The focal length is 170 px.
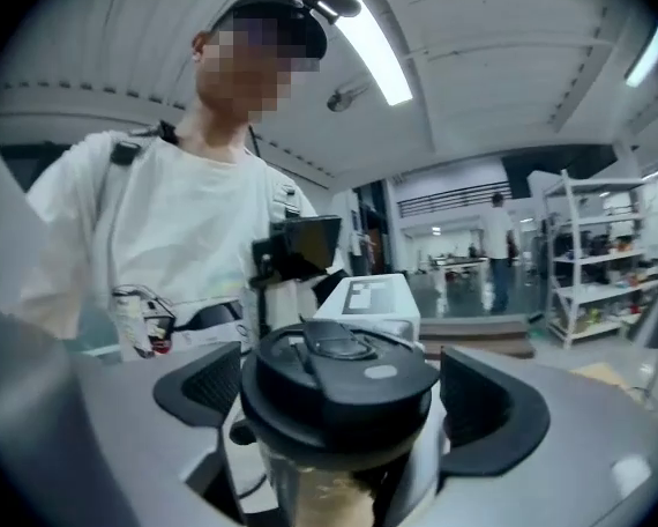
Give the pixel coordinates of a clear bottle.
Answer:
[319, 497]

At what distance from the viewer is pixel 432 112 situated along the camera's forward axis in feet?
3.925

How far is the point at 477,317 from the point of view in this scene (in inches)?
77.45

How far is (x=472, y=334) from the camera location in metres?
1.666

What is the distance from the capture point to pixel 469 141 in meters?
1.661

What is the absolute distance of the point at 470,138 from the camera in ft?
5.295

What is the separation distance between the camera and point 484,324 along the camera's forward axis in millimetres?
1760
